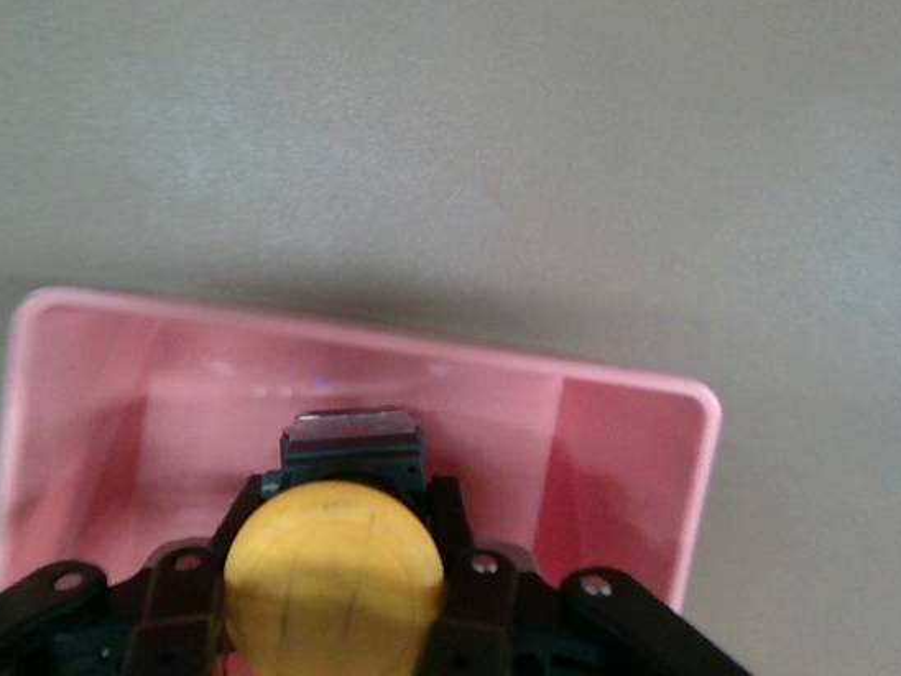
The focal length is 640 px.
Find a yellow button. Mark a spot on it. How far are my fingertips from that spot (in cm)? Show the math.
Where the fingertips would meet: pixel (356, 515), depth ≈ 16.4 cm
Yellow button: pixel (334, 563), depth ≈ 10.5 cm
Ahead = object depth − fingertip depth = 10.5 − 16.4 = -5.9 cm
Right of the fingertips ≈ 0.0 cm
Down from the fingertips ≈ -1.3 cm
Total distance = √(ahead² + right² + down²) = √((-5.9)² + 0.0² + (-1.3)²) = 6.0 cm
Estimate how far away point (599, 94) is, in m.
0.20
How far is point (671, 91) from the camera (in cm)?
19.9
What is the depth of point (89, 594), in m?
0.11
